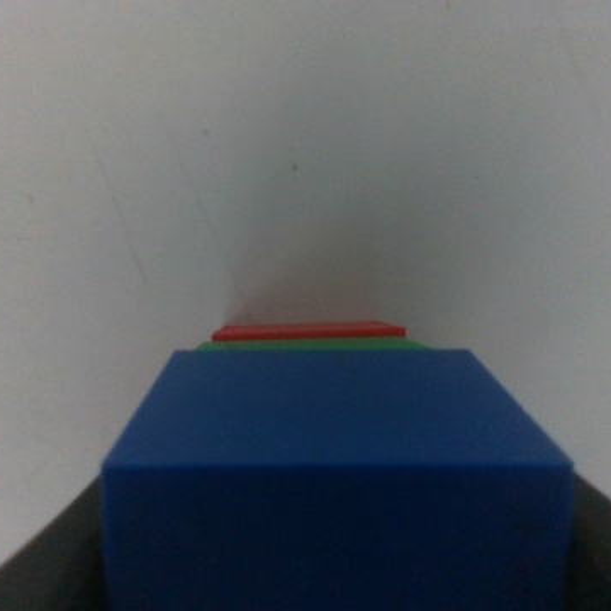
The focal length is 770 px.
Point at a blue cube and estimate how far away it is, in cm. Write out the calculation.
Position in the image: (333, 481)
Edge pixels: (102, 482), (572, 479)
Span in the image = √((572 − 102)² + (482 − 479)²) = 470 px
Real span ≈ 5.8 cm
Distance from the camera = focal length × real span / span in the image = 770 × 5.8 / 470 = 9.5 cm
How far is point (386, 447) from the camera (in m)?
0.101
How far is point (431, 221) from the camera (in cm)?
24.0
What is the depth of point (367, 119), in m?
0.239
